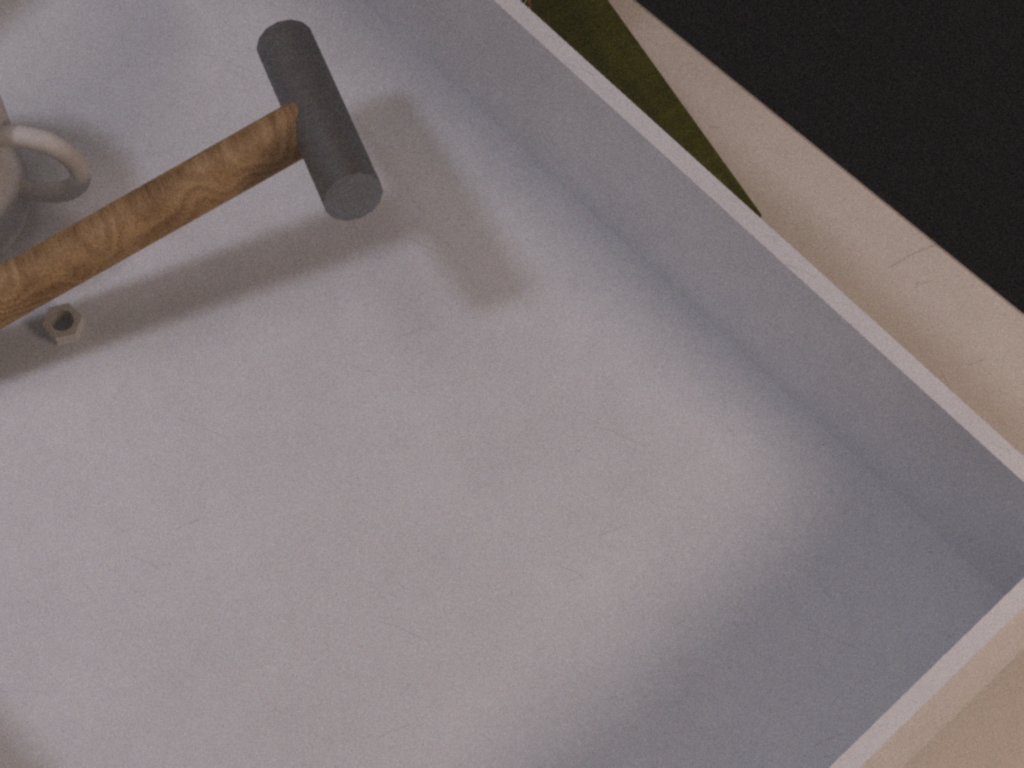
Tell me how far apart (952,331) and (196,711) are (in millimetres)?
387

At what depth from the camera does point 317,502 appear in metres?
1.276

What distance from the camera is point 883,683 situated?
124.2cm

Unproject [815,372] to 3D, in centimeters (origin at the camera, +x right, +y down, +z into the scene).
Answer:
(13.4, -0.5, 124.9)

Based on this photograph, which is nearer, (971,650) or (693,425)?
(971,650)

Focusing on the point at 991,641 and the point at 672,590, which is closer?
the point at 991,641

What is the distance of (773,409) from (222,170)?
272mm

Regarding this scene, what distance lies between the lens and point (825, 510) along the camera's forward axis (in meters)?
1.273

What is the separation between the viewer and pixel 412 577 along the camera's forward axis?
1262mm

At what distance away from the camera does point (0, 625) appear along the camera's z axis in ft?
4.117

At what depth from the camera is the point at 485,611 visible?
4.121 feet

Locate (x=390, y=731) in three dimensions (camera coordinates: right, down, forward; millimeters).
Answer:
(-53, 152, 1235)

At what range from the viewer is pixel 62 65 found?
1.363 metres

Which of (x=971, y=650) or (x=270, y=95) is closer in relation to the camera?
(x=971, y=650)

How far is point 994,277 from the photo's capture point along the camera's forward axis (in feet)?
7.486

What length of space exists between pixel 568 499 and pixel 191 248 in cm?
21.6

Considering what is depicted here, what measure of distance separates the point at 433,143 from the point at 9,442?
244 millimetres
